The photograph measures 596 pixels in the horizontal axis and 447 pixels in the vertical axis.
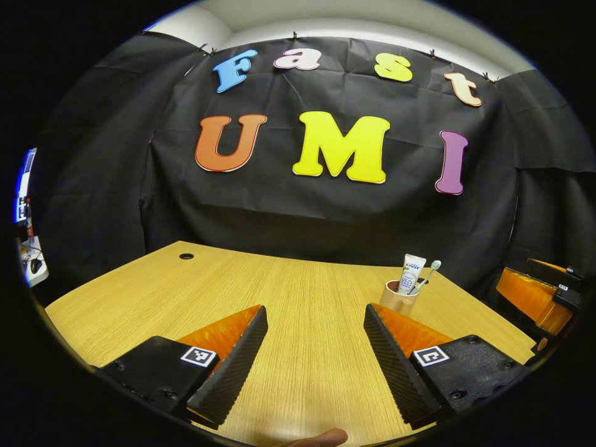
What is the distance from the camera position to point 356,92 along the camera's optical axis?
573mm

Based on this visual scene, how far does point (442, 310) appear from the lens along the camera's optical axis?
0.375m

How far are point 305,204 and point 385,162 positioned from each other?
1.079ft

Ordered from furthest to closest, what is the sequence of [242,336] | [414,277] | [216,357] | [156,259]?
[156,259] → [414,277] → [242,336] → [216,357]

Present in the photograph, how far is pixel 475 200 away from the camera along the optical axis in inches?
22.96

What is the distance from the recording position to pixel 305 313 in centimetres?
40.0

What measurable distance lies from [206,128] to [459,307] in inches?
43.65

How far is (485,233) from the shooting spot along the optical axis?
23.44 inches

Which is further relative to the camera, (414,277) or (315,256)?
(315,256)

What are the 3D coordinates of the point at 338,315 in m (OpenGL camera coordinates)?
(0.085, -0.235, -0.394)

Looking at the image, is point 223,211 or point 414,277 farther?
point 223,211

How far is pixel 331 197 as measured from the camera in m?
0.653

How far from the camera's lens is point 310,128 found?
0.617 metres

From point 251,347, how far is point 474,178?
0.952 meters

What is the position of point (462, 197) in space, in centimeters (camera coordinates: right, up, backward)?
(65.5, 12.8, -59.2)

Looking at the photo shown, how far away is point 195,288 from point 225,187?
411mm

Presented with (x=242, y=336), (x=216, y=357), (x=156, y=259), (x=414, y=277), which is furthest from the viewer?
(x=156, y=259)

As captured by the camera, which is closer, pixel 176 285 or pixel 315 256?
pixel 176 285

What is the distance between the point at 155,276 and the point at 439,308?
783 mm

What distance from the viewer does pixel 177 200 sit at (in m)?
0.690

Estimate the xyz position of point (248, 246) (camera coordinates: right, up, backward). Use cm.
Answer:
(-18.3, -9.5, -70.4)

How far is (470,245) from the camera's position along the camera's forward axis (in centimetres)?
61.6

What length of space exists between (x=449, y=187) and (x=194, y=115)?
1.083m
